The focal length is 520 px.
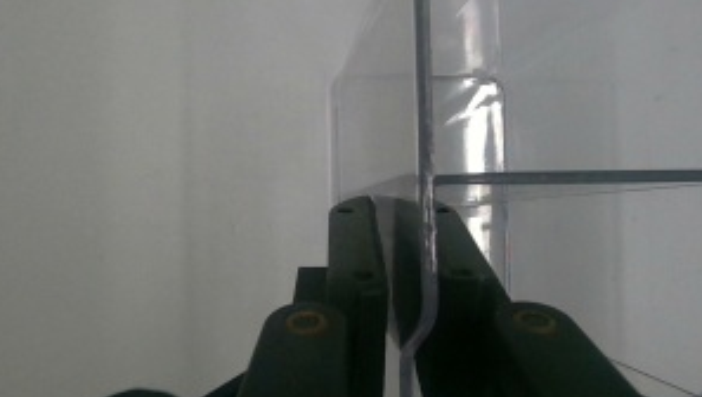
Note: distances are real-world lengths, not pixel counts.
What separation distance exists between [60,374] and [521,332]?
0.480 feet

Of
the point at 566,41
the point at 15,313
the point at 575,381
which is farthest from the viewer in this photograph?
the point at 566,41

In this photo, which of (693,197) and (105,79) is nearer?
(105,79)

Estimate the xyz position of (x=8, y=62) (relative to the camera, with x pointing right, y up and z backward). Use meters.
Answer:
(-0.106, 0.042, -0.155)

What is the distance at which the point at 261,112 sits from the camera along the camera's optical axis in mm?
168

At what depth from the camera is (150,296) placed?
16.0cm

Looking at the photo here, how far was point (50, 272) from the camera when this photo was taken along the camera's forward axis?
0.15m

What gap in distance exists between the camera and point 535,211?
184mm

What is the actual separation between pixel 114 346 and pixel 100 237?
0.03m

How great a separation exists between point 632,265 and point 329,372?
6.55 inches

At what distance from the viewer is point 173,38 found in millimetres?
164

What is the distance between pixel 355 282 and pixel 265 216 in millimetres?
96

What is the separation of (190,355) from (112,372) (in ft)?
0.08

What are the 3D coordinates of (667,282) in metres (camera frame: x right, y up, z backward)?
(0.116, -0.031, -0.191)

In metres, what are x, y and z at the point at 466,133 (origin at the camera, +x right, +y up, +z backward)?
(0.040, 0.023, -0.180)

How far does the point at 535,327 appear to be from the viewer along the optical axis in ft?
0.23

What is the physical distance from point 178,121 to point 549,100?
0.13 metres

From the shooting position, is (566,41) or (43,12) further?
(566,41)

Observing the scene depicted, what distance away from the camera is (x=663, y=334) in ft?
0.62

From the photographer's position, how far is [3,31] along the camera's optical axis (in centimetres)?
15.5

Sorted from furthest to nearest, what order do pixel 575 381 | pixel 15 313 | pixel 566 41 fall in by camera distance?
pixel 566 41 > pixel 15 313 > pixel 575 381

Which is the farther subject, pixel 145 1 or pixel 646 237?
pixel 646 237

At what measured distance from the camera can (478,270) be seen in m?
0.08
